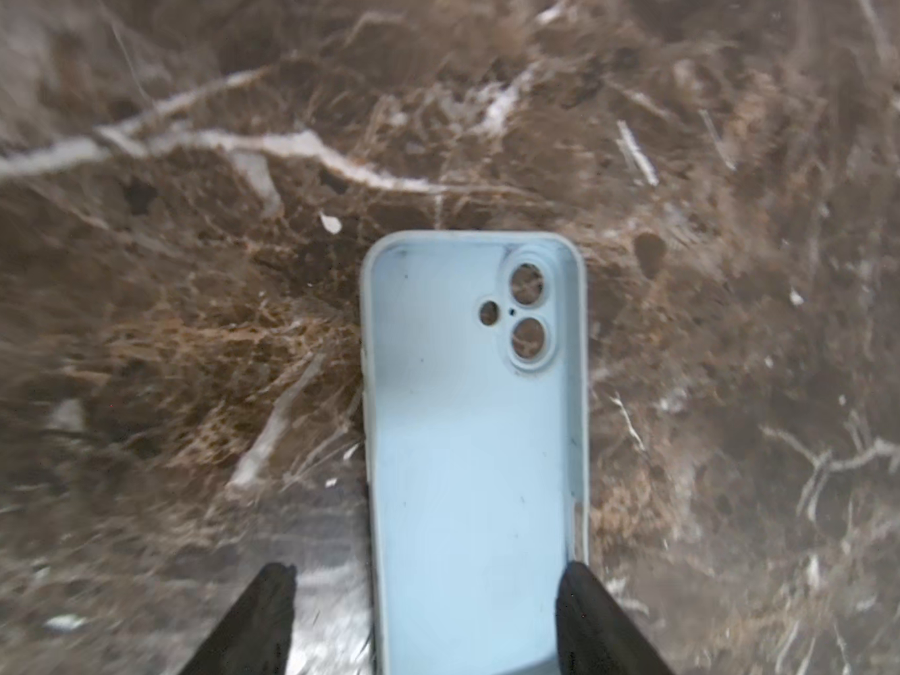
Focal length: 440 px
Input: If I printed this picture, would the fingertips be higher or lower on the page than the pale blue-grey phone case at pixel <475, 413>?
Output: lower
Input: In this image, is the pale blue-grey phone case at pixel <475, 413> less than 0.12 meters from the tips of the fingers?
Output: yes
